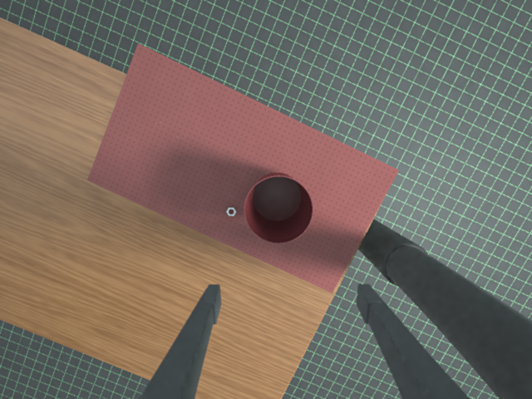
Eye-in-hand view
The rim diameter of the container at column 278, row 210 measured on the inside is 9.5 cm.
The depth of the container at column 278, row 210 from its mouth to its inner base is 13.5 cm.
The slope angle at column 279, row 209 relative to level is 0 deg.
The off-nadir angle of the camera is 8 deg.
